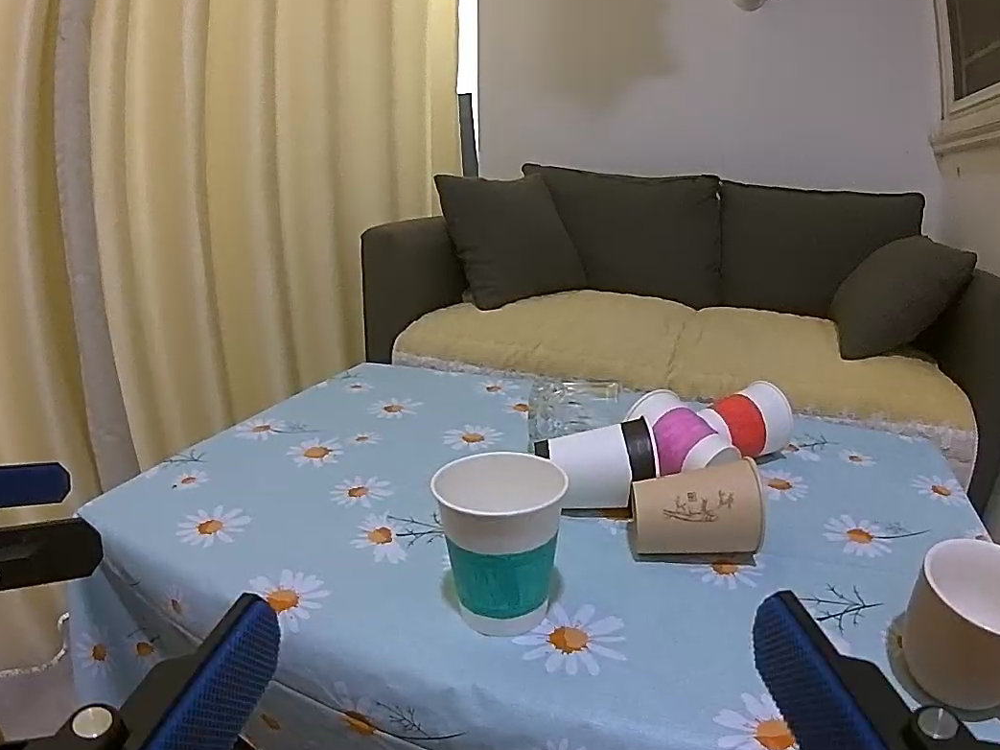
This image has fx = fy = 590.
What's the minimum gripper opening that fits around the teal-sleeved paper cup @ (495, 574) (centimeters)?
about 6.1cm
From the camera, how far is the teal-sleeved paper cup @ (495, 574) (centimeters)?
about 31.0cm
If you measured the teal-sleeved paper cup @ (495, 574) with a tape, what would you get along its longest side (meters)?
about 0.107m
